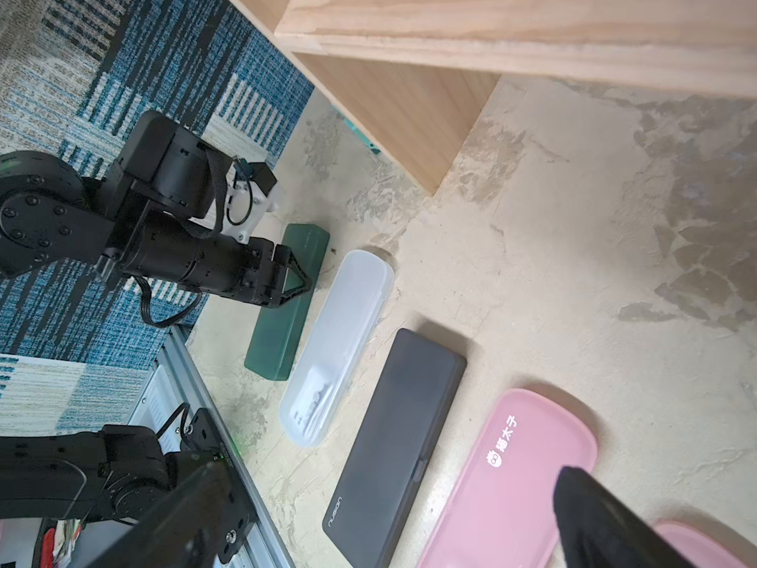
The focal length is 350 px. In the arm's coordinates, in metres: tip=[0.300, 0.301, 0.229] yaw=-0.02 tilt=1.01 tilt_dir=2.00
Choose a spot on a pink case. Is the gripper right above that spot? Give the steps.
Pink case: pixel (493, 541)
Going straight down, the gripper lands at: (553, 468)
Offset right in the image ≈ -0.046 m
Offset up in the image ≈ -0.046 m
Image right, in the arm's axes = (cos(yaw), sin(yaw)) = (cos(-0.02), sin(-0.02)) = (1.000, -0.020)
Image up, in the arm's axes = (-sin(yaw), cos(yaw)) = (0.020, 1.000)
Move = offset right * image right + offset up * image up = -0.046 * (1.000, -0.020) + (-0.046) * (0.020, 1.000) = (-0.047, -0.045) m
Goal = tip + move = (0.300, 0.301) + (-0.047, -0.045) = (0.253, 0.256) m
Distance to move = sqrt((-0.047)^2 + (-0.045)^2) = 0.065 m
Lined up (within 0.02 m)? 0.065 >= 0.02, so no
